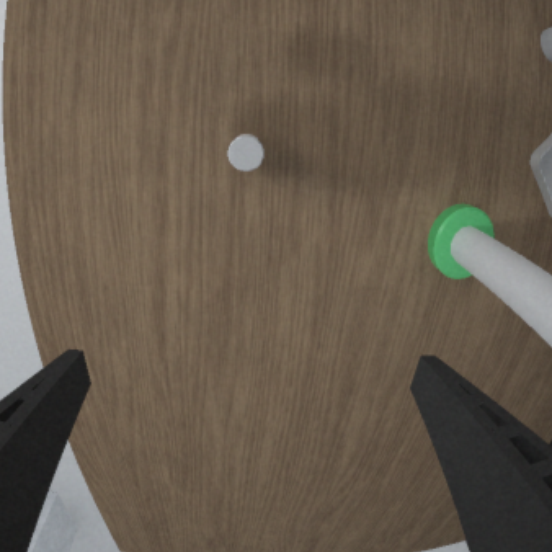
**Question:** lateral/vertical alignment correction for the cylinder near (245, 152)
Roughly is fine.
**Answer:** 0.00 meters to the left; 0.04 meters up

**Question:** How far must the end effector travel sideways and vertically to aim directly at the spot at (361, 54)? Roughly is fine.
**Answer:** 0.12 meters to the right; 0.14 meters up

**Question:** how far is the spot at (263, 271) off the gripper centerline, left or right? Roughly is fine.
**Answer:** 0.02 meters to the right

**Question:** How much farther forward along the approach axis is the cylinder near (245, 152) than the fingertips? Roughly is fine.
**Answer:** 0.24 meters

**Question:** Along the direction of approach, how far does the spot at (263, 271) lie ahead of the tips? Roughly is fine.
**Answer:** 0.31 meters

